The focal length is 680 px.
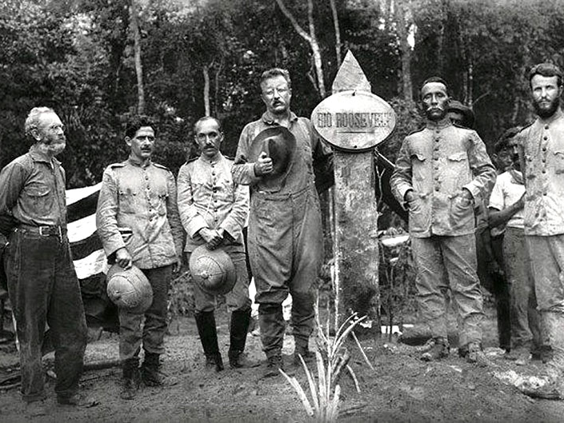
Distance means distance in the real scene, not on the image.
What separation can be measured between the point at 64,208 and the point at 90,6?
11899 mm

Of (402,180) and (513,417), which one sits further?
(402,180)

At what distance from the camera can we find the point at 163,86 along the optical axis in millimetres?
16188

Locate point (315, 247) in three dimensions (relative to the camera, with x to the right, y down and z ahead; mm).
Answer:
(249, 267, 5046)

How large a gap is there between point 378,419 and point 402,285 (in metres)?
6.45

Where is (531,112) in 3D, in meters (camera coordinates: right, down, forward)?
(5.81, -2.31, 15.89)

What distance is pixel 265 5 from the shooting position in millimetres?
17418

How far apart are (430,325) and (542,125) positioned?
1728 mm

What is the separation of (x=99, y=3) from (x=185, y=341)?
10.5 meters

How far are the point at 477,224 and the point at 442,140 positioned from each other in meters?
1.74

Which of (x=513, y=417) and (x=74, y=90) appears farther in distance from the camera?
(x=74, y=90)

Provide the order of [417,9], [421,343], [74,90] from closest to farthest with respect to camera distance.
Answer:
[421,343]
[74,90]
[417,9]

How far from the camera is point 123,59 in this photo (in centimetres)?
1605

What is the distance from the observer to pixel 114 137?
14.0 m

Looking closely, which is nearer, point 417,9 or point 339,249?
point 339,249

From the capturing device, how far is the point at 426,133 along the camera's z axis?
531 centimetres

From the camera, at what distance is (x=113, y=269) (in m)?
5.19

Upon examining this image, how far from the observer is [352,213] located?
16.7 feet

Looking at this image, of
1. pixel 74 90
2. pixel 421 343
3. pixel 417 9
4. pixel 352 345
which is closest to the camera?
pixel 352 345

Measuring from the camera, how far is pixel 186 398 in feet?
15.8

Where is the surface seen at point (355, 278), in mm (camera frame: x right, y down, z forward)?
(544, 497, 5038)

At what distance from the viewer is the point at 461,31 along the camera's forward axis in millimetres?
15899

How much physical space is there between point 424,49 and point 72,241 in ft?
39.5
